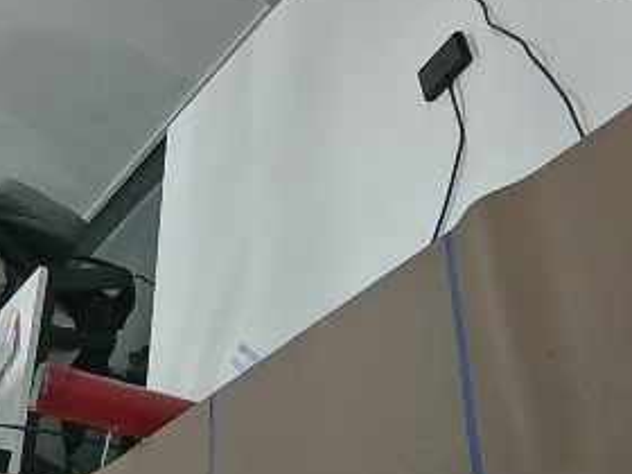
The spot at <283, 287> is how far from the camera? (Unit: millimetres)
1333 mm
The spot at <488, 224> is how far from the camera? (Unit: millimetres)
862 mm
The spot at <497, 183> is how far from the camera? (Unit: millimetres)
1041 mm
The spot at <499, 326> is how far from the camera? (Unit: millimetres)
816 mm
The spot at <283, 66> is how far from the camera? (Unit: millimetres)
1527 mm
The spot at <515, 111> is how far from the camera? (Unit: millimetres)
1050 mm
